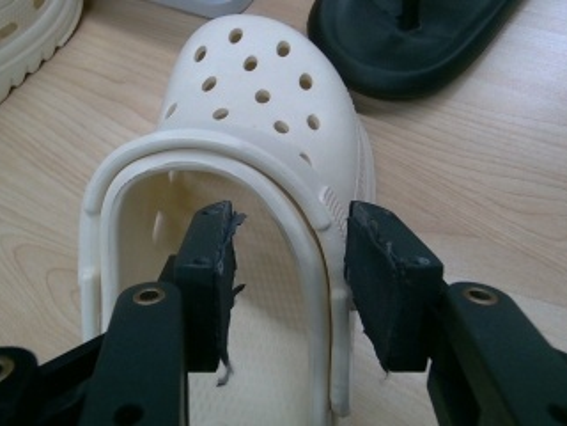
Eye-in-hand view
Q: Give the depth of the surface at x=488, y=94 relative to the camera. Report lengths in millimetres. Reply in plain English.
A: In this image, the depth of the surface at x=488, y=94 is roughly 232 mm.
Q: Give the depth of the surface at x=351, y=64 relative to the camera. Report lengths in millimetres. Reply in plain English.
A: In this image, the depth of the surface at x=351, y=64 is roughly 226 mm.
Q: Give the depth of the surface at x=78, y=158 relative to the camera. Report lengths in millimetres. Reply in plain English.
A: In this image, the depth of the surface at x=78, y=158 is roughly 241 mm.
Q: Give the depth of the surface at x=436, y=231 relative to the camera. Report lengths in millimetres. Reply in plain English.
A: In this image, the depth of the surface at x=436, y=231 is roughly 198 mm.
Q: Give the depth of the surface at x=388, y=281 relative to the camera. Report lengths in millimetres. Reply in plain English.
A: In this image, the depth of the surface at x=388, y=281 is roughly 76 mm.
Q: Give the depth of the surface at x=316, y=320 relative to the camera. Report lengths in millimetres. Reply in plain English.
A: In this image, the depth of the surface at x=316, y=320 is roughly 99 mm.
